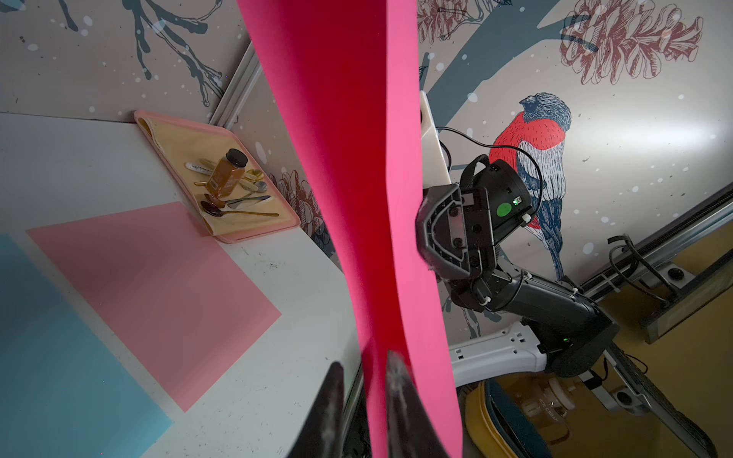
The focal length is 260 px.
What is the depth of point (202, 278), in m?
0.45
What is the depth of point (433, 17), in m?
0.59
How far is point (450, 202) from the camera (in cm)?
17.7
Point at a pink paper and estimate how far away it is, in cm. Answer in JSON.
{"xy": [154, 274], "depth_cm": 39.7}
